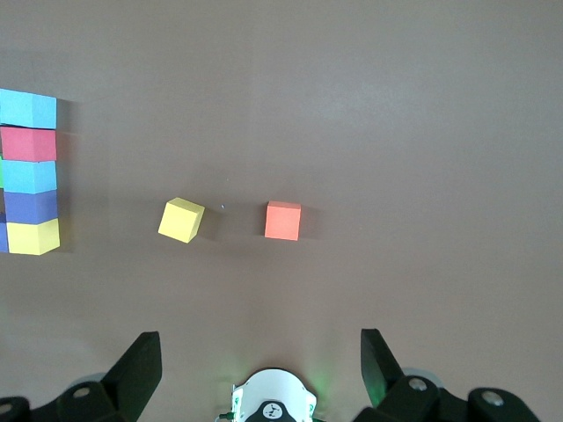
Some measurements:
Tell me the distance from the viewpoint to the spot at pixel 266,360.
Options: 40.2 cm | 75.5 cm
75.5 cm
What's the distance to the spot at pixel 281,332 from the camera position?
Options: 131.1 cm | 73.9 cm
73.9 cm
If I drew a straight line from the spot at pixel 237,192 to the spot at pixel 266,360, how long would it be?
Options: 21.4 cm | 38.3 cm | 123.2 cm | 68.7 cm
38.3 cm
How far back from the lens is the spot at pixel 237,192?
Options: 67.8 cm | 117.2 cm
67.8 cm
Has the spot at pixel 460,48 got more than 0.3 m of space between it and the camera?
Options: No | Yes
Yes
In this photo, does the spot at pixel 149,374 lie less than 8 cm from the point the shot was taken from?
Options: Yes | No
No
